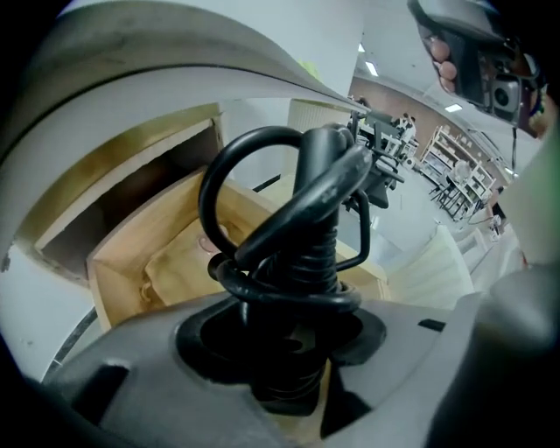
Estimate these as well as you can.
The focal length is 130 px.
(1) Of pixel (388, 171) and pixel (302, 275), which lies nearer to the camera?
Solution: Pixel (302, 275)
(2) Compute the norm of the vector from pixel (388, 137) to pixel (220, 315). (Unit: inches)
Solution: Roughly 168.1 in
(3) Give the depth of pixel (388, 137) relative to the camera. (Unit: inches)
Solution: Roughly 95.4 in
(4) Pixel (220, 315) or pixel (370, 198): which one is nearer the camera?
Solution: Pixel (220, 315)
